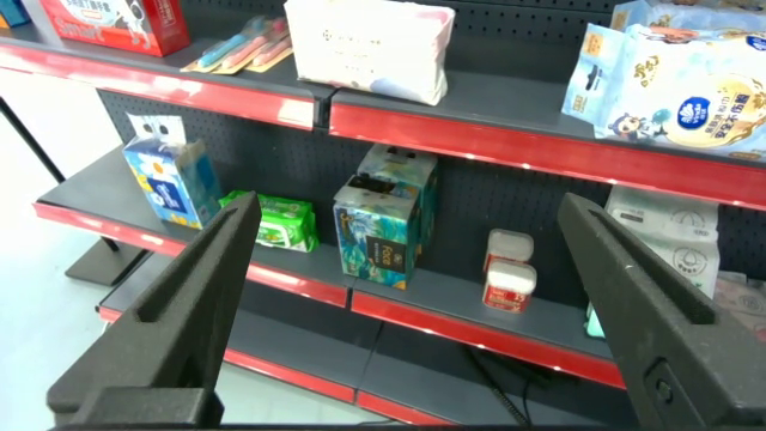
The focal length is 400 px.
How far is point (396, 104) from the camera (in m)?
0.482
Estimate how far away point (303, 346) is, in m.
0.996
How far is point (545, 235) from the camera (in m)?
0.775
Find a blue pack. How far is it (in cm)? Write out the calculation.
Position in the image: (168, 178)
Opposite edges: (139, 184), (205, 151)
Apparent size = √((205 - 139)² + (184 - 151)²) = 74 px
Physical size ≈ 15.3 cm
Depth = focal length · physical size / apparent size = 400 · 15.3 / 74 = 82.7 cm
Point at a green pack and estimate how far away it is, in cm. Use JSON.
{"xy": [281, 222], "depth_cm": 75.2}
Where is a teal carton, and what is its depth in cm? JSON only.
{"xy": [385, 216], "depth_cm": 63.4}
